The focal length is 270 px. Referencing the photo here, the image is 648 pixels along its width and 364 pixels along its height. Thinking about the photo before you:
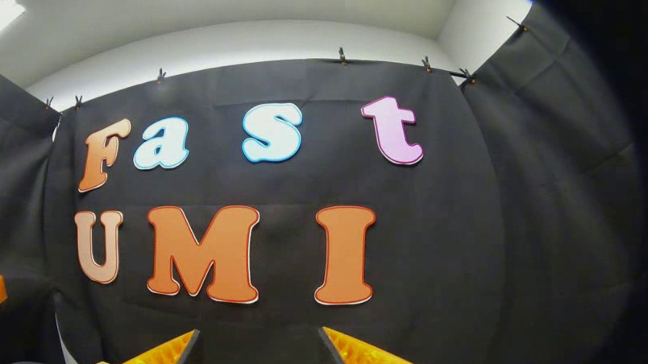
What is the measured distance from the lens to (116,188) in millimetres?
681

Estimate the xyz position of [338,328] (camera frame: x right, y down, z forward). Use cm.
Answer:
(6.4, 45.4, 62.3)

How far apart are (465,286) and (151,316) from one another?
100.3 centimetres

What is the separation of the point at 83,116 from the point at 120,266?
33.51 inches

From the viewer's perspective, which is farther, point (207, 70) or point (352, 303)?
point (207, 70)

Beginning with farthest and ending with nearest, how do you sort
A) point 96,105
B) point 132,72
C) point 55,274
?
point 132,72
point 96,105
point 55,274

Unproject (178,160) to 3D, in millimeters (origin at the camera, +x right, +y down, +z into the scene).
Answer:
(-454, -90, 733)

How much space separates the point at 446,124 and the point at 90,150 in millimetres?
1396

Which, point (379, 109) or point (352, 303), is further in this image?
point (379, 109)

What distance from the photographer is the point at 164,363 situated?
7.4cm

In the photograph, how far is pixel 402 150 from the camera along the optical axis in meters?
0.839

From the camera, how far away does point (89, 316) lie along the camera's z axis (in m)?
0.524

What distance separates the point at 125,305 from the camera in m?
0.555

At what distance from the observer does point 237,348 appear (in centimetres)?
57.0

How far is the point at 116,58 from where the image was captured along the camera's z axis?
975mm

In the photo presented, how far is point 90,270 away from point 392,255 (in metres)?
1.009

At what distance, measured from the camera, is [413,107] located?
91.4cm

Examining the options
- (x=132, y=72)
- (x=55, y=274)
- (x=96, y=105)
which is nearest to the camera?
(x=55, y=274)

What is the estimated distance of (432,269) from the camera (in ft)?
2.305

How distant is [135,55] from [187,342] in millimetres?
1566

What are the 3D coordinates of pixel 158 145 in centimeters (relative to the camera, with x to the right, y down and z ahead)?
(-54.3, -16.1, 74.1)

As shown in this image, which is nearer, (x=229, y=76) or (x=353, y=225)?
(x=353, y=225)

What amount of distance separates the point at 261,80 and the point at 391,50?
85.5cm
